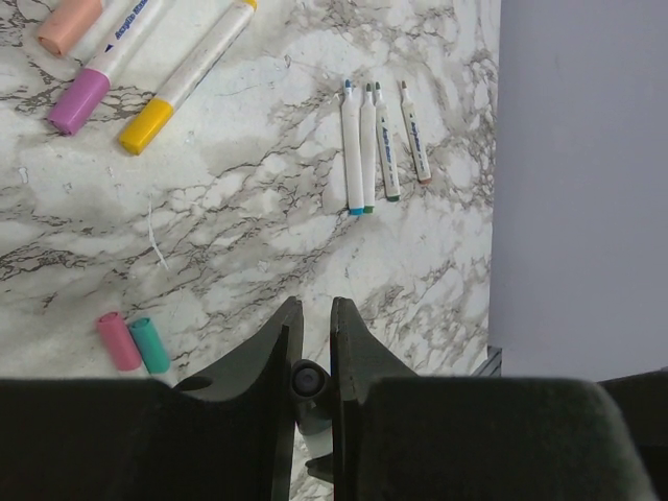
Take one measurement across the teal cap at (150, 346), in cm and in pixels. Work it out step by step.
True size ~ 3.3 cm
Endpoints: (138, 319), (162, 372)
Size in the image = sqrt((162 - 138)**2 + (372 - 319)**2) = 58 px
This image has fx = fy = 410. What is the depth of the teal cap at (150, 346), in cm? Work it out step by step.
Distance from the camera = focal length * true size / size in the image = 410 * 3.3 / 58 = 23.3 cm
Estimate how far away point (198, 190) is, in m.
0.242
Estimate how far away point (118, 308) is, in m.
0.213
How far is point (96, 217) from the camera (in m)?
0.200
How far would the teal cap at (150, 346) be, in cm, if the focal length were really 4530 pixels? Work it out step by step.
Distance from the camera = focal length * true size / size in the image = 4530 * 3.3 / 58 = 257.7 cm
